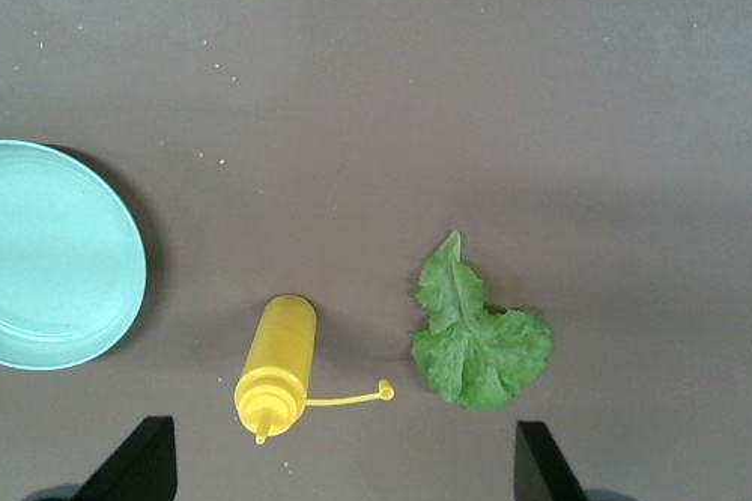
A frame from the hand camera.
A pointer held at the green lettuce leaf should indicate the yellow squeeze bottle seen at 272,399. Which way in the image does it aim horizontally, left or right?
left

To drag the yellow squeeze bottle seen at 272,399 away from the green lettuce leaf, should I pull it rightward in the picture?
no

